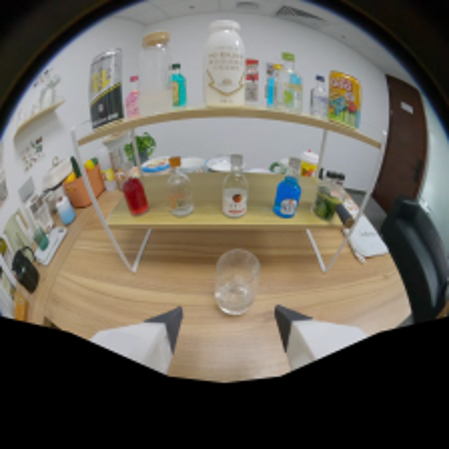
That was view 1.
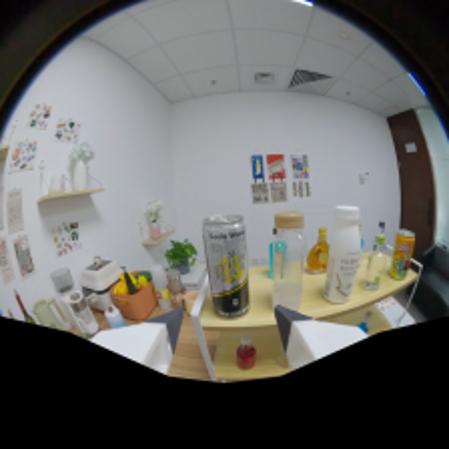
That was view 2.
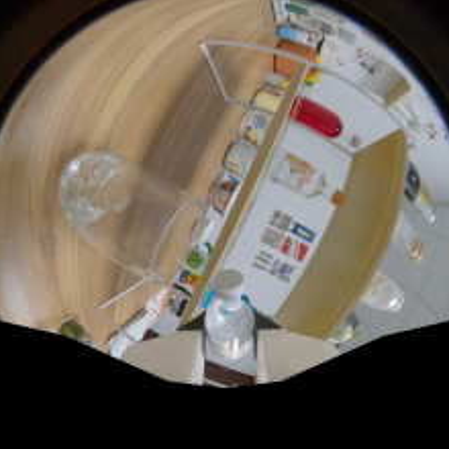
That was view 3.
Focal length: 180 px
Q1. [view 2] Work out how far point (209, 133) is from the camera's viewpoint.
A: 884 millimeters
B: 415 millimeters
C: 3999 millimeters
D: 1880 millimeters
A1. D

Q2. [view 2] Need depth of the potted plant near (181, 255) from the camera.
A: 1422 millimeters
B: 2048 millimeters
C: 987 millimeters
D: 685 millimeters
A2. A

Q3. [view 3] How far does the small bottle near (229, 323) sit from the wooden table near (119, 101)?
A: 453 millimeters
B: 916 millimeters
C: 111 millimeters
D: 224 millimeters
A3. D

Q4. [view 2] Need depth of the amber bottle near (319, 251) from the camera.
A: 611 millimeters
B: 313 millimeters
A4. B

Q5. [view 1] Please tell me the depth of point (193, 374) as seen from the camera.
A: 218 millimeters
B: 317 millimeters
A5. A

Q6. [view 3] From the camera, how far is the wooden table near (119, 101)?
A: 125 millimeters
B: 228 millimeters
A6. A

